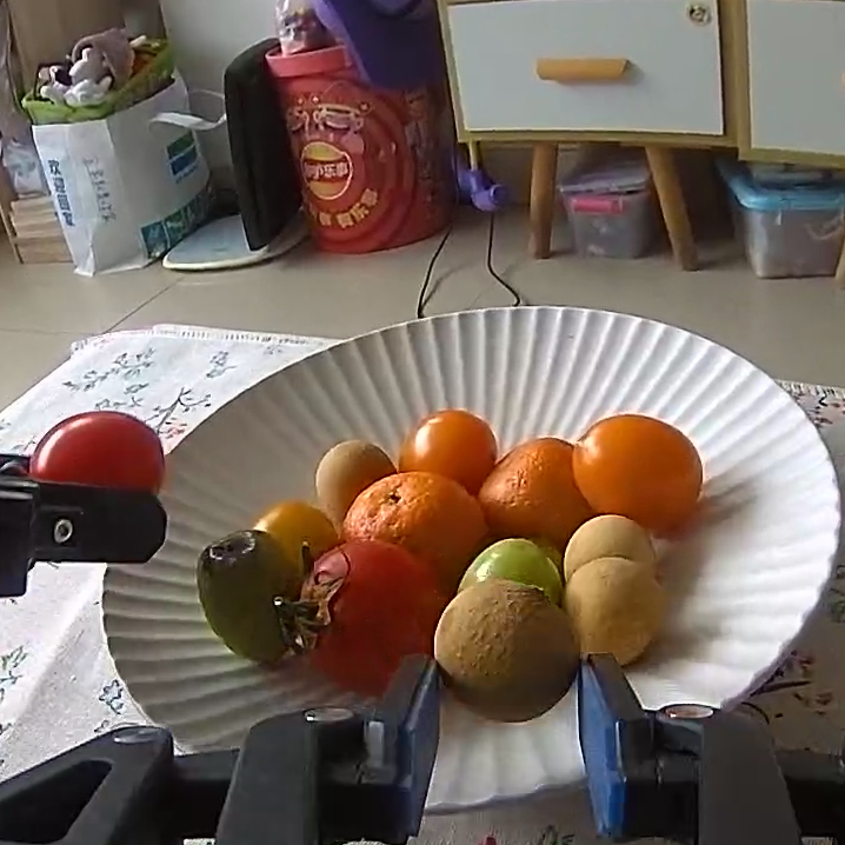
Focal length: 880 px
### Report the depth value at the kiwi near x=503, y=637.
I'd estimate 6 inches.

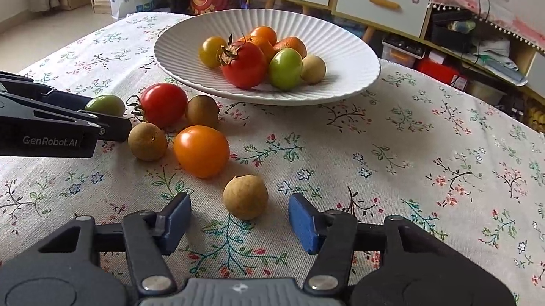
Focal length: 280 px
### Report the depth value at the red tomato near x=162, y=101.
I'd estimate 8 inches.

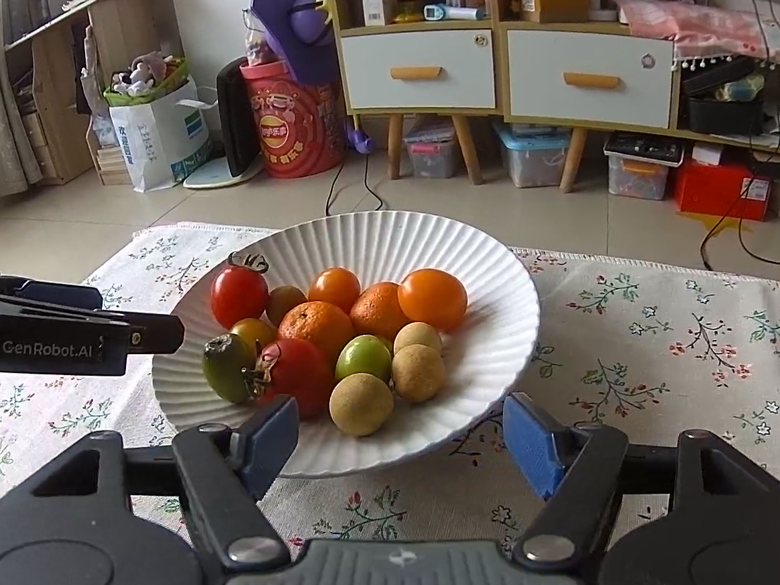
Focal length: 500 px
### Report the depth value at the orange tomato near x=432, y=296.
I'd estimate 10 inches.

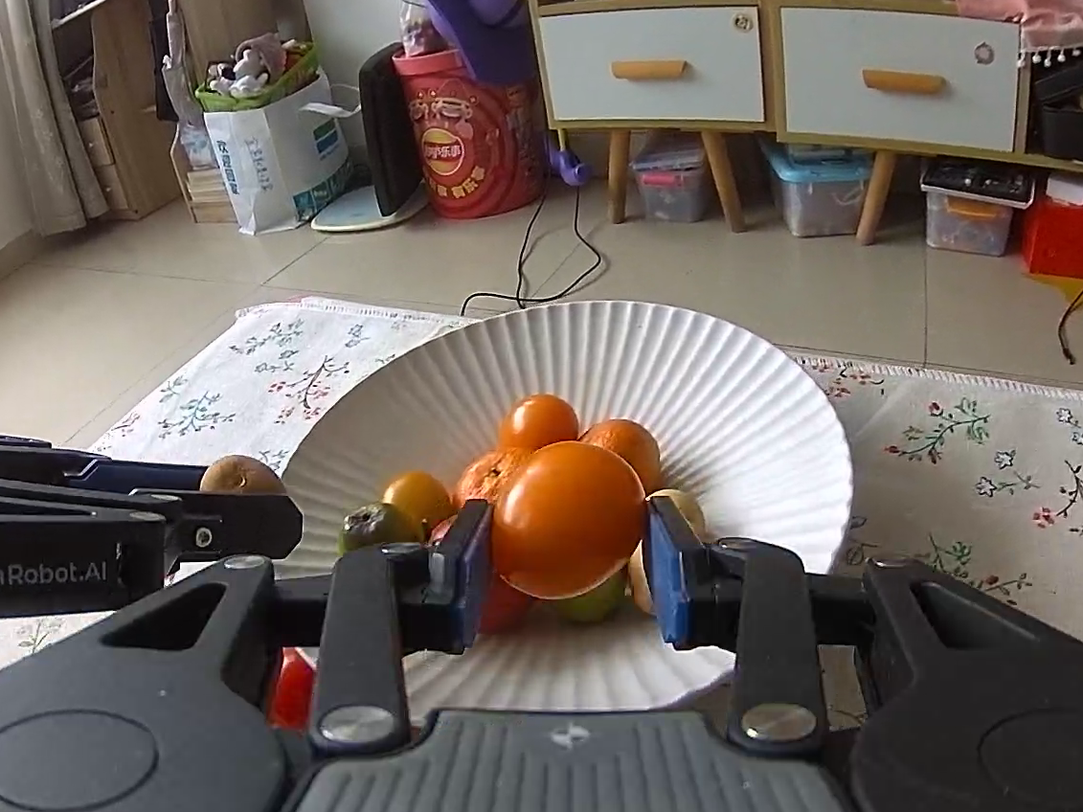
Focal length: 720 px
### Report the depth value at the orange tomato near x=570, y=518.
I'd estimate 5 inches.

